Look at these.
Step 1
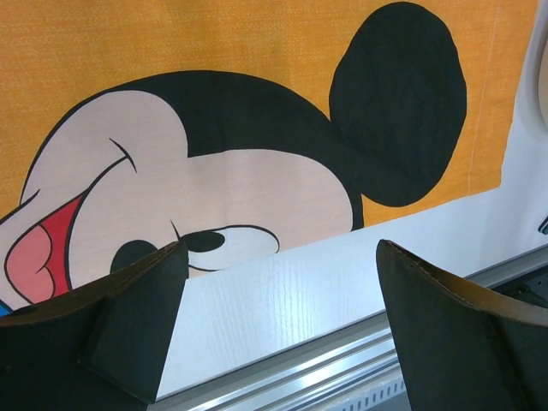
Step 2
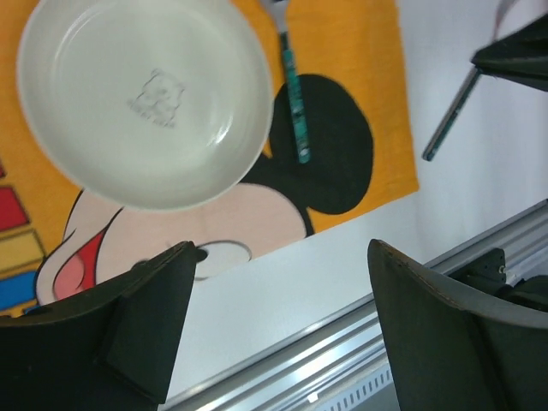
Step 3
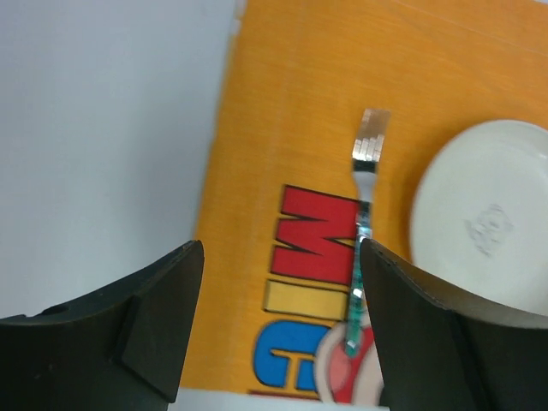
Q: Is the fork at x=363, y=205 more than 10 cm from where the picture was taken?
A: yes
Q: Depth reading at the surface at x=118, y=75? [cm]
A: around 25.9 cm
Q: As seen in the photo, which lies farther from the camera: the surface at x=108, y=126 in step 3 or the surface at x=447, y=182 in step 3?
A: the surface at x=447, y=182 in step 3
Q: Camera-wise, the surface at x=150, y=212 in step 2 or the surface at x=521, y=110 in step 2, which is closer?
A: the surface at x=150, y=212 in step 2
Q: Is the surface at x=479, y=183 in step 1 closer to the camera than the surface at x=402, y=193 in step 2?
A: yes
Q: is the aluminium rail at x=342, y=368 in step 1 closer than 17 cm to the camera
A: no
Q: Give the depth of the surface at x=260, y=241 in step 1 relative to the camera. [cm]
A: around 26.7 cm
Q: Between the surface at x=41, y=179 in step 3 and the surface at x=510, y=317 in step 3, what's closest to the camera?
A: the surface at x=510, y=317 in step 3
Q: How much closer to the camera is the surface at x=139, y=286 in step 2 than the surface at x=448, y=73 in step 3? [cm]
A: 22.1 cm
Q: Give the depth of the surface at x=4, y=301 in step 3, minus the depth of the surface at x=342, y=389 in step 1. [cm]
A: -14.6 cm
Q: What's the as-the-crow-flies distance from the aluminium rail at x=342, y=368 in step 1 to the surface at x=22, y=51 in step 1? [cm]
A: around 39.3 cm
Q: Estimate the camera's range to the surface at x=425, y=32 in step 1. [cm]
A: around 24.9 cm
